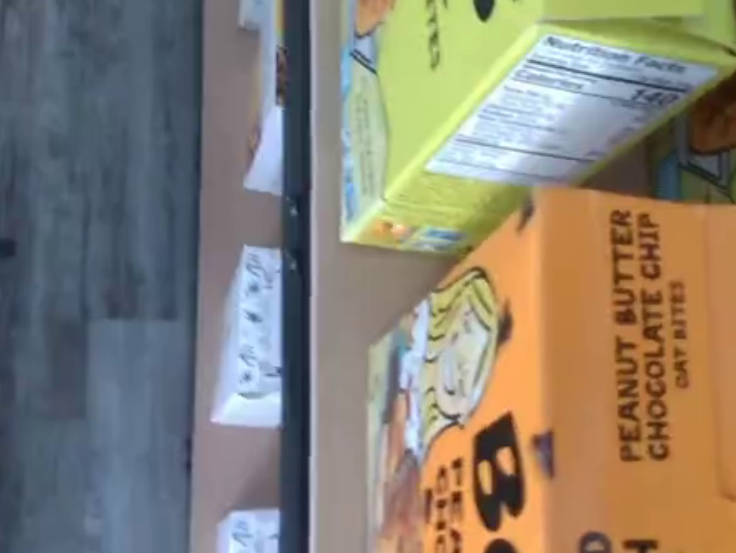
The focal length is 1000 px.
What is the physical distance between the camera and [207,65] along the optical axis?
1.052m

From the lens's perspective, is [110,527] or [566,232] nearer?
[566,232]

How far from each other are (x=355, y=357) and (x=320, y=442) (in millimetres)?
30

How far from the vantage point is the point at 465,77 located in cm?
23.2

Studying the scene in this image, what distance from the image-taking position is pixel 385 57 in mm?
290

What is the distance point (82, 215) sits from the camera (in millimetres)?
1057

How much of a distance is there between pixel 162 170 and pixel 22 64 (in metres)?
0.178

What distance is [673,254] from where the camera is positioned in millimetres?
188

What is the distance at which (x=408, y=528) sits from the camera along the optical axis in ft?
0.804

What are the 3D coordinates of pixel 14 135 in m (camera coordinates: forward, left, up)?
(1.066, 0.358, 0.142)

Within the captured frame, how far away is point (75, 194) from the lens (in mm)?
1062

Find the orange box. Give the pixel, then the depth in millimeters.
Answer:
[600, 462], 174 millimeters

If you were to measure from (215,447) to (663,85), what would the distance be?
0.778 metres

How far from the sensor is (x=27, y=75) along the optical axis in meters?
1.089

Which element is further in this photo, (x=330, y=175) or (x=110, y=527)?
(x=110, y=527)

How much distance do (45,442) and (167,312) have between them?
170mm

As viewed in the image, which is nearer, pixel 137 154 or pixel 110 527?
pixel 110 527

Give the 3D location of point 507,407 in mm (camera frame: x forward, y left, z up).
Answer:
(188, -26, -25)
